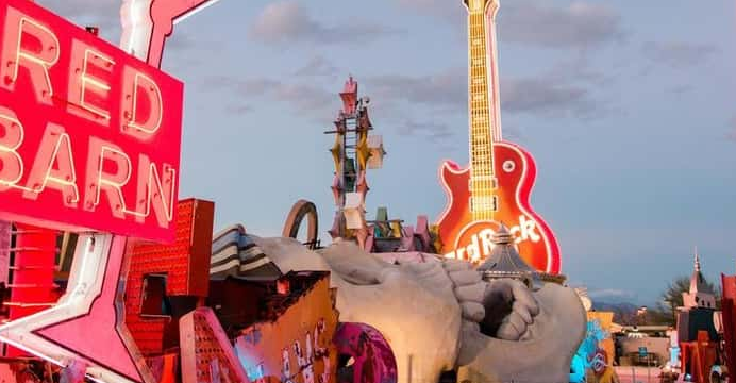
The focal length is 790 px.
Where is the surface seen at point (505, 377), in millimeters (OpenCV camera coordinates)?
(3599, 4928, 21441)

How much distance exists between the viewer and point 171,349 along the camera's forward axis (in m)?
9.94

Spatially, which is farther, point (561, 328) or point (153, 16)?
point (561, 328)

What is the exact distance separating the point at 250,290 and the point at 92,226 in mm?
8757

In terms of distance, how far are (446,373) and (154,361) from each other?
13891mm

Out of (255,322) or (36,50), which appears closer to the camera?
(36,50)

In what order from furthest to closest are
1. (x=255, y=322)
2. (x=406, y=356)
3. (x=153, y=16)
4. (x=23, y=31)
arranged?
(x=406, y=356) > (x=255, y=322) > (x=153, y=16) > (x=23, y=31)

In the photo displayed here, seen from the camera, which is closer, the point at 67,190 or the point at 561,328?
the point at 67,190

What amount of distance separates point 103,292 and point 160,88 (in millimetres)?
1989

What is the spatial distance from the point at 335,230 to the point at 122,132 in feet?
101

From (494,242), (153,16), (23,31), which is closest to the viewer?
(23,31)

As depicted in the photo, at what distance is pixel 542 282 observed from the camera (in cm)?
2803

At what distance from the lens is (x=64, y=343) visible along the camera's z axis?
6.11 meters

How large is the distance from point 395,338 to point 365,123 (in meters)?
18.9

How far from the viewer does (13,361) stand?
673 centimetres

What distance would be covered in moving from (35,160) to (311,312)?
29.0ft

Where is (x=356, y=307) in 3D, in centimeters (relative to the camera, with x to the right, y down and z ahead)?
(-32, 308, 2090)

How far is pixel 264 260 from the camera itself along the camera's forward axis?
19129 mm

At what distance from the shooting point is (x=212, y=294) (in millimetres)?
14058

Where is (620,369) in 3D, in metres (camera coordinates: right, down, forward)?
(13.55, 9.70, 44.74)

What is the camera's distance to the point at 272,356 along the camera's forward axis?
12219 mm

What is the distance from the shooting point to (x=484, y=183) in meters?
44.0

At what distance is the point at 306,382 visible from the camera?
13.5 m
